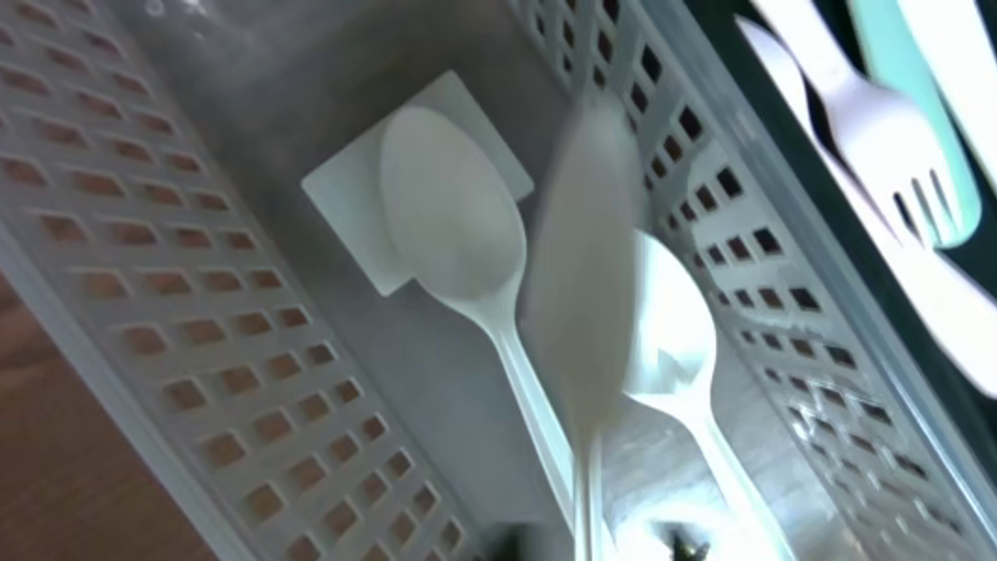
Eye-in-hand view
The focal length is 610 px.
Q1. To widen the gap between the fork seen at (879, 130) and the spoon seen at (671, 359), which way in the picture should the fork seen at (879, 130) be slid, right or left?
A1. right

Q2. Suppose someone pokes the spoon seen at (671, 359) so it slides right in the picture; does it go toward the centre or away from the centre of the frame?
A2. away from the centre

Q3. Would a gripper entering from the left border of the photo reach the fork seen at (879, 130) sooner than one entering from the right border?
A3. no

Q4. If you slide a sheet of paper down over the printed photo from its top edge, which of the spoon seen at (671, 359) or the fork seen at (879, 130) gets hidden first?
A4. the fork

